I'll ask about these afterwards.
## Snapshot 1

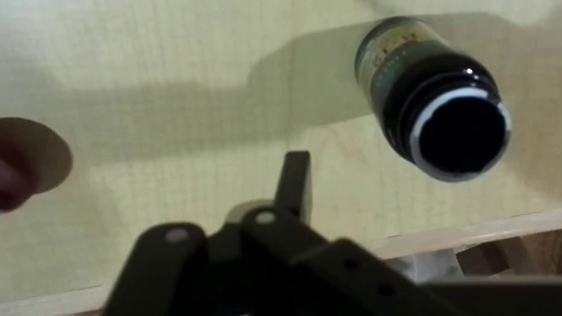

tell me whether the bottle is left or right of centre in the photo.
right
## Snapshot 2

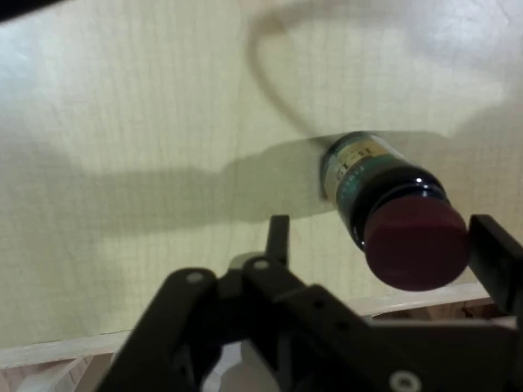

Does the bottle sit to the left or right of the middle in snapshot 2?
right
